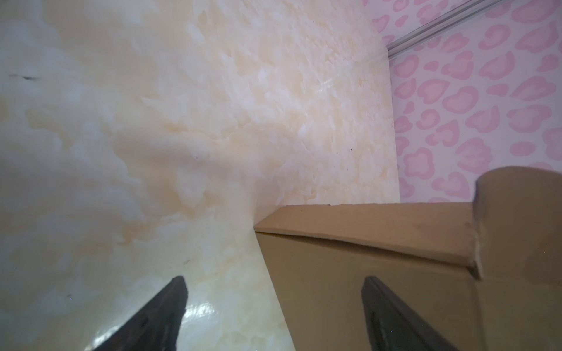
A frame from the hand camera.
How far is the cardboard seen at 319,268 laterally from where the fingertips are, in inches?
Roughly 1.3 in right.
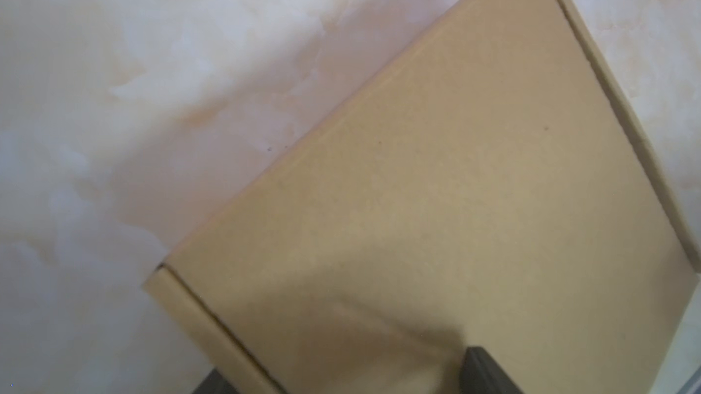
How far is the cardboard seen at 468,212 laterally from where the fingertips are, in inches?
Roughly 1.3 in right.
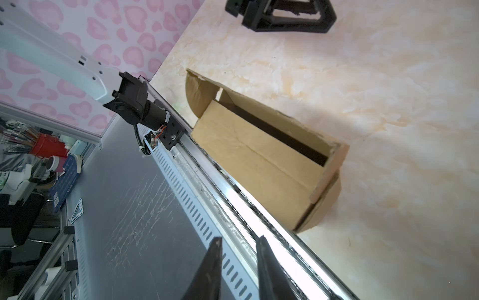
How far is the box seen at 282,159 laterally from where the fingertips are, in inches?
Roughly 1.4 in right.
